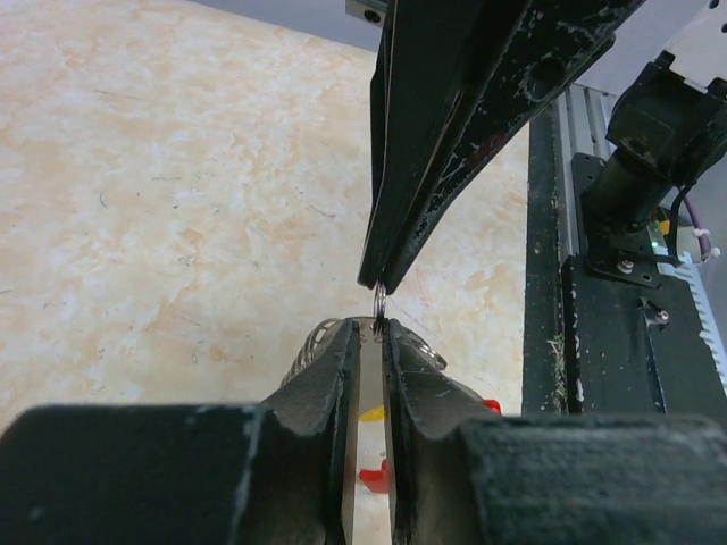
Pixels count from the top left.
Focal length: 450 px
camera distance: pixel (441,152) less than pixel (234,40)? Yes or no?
Yes
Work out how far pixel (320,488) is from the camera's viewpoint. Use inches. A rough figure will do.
2
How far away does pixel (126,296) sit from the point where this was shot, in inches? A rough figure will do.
12
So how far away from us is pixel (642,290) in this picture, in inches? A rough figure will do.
15
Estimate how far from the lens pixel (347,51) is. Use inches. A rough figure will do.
25
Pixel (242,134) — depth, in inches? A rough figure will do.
18
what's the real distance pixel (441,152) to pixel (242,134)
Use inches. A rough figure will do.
15
